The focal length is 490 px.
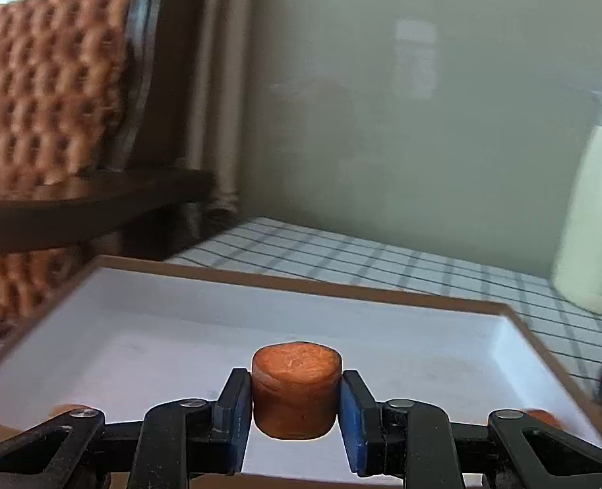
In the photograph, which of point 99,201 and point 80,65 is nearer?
point 99,201

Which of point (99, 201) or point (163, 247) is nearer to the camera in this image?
point (99, 201)

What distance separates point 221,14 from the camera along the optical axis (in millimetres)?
680

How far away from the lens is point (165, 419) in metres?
0.093

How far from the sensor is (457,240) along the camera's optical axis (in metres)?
0.683

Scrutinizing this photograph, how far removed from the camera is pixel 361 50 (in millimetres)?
674

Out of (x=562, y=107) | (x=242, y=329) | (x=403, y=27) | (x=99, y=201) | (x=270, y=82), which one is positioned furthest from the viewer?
(x=270, y=82)

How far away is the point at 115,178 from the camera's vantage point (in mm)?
554

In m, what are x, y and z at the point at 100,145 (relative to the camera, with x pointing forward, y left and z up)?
(0.597, 0.260, 0.130)

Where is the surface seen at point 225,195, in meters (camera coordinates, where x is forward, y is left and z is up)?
(0.753, 0.117, 0.076)

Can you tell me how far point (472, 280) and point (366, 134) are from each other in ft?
0.865

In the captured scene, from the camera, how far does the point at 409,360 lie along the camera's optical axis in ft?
1.186

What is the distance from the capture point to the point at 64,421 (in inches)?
3.42

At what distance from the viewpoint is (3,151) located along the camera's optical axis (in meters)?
0.632

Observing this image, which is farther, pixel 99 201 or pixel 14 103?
pixel 14 103

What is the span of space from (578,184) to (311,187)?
0.386m

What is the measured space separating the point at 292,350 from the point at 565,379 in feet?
0.720

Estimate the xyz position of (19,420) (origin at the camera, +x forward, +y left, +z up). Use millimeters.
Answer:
(224, 153, -94)

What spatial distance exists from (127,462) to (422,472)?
0.057 meters

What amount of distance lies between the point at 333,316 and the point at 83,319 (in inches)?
7.36

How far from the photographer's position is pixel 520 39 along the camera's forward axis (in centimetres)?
59.5

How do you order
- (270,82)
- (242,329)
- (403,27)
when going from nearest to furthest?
(242,329), (403,27), (270,82)

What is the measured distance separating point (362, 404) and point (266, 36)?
2.318 ft
